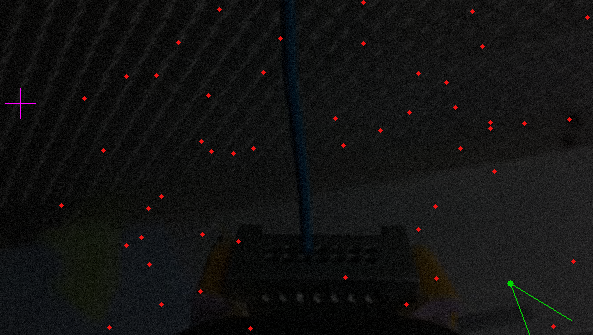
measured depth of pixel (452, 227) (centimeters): 58
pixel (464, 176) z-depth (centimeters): 50
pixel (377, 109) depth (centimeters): 40
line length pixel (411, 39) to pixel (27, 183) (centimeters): 32
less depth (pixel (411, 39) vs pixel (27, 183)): pixel (411, 39)
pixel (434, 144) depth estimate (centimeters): 44
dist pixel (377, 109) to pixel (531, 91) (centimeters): 12
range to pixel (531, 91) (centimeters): 40
